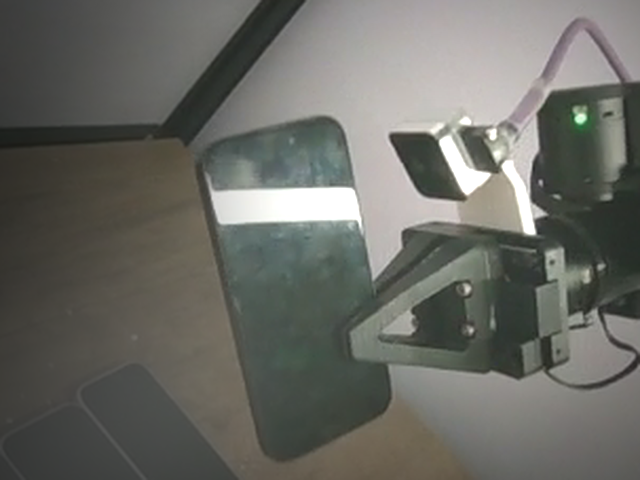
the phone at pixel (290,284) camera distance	35.4 cm
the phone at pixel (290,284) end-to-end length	14.2 cm
